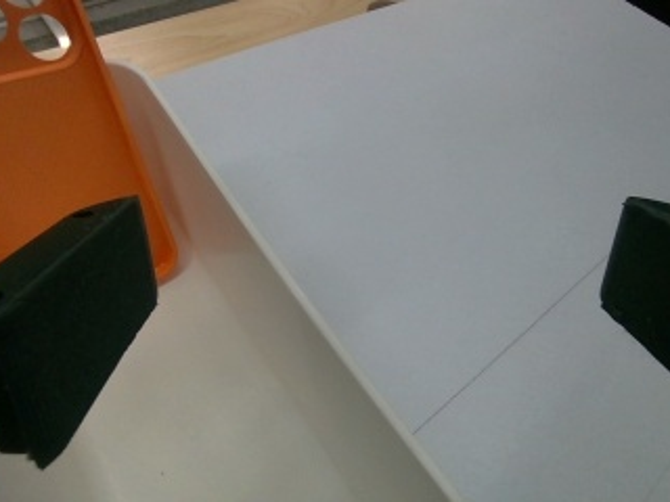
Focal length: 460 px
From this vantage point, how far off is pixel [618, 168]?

34.5 centimetres

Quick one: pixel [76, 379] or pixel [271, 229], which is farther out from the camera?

pixel [271, 229]

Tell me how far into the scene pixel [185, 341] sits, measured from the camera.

22.5 centimetres

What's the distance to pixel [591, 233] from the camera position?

30.3 centimetres

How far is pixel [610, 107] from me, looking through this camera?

39.0 centimetres

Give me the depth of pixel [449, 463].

21.1 centimetres

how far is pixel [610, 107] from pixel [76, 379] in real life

45.1 centimetres

